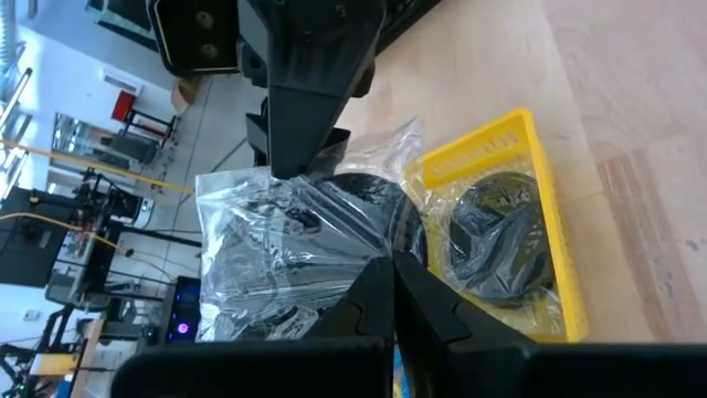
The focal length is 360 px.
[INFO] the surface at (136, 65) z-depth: 5.9 meters
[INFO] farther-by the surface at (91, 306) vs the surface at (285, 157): 2.4 meters
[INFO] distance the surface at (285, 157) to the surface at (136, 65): 7.1 meters
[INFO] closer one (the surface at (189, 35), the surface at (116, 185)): The surface at (189, 35)
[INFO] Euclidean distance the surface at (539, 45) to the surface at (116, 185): 6.4 meters
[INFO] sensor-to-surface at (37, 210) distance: 2.2 meters
